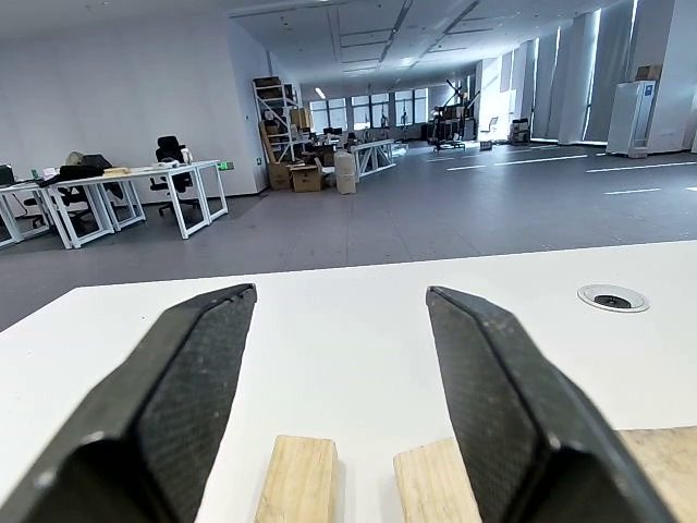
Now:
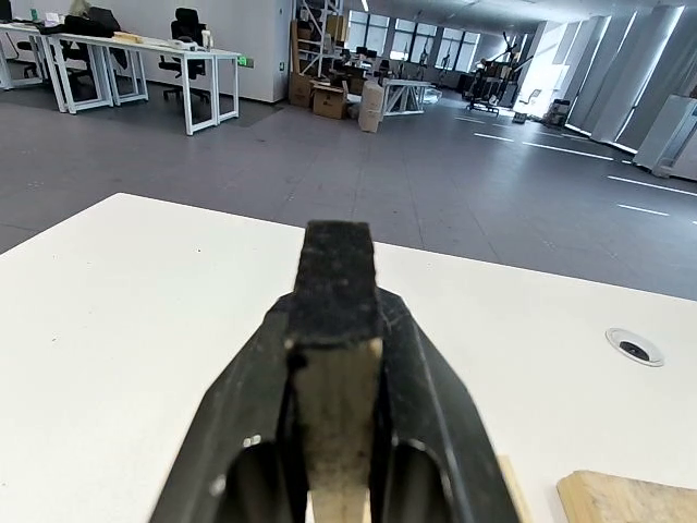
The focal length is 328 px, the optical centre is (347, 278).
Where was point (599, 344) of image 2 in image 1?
[572, 305]
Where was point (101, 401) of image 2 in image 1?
[13, 479]
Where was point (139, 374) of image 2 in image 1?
hidden
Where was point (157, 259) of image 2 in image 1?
[99, 336]
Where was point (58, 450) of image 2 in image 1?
out of view
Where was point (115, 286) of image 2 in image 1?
[52, 368]
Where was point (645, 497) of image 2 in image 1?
[628, 447]
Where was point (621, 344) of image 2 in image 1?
[596, 299]
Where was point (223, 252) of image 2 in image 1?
hidden
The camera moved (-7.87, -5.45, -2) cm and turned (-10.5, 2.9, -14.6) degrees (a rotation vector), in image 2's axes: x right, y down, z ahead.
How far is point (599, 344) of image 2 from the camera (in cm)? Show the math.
Same point in image 1: (572, 305)
Lens distortion: small
Corrected for the turn = (572, 305) rotated by (10.5, -2.9, 14.6) degrees = (540, 297)
Disparity in x = 540 − 599 = -59 px
Pixels from centre = 540 − 347 = 193 px
Depth = (focal length × move right − pixels from centre × move ahead) / disparity = (328 × (-7.87) − 193 × (-2)) / (-59) = (-2581.36 − (-386)) / (-59) = -2195.36 / (-59) = 37.2 cm
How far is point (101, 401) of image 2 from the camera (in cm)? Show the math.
Same point in image 1: (13, 479)
Lens distortion: too large to triangulate
Estimated depth ≈ 23.5 cm
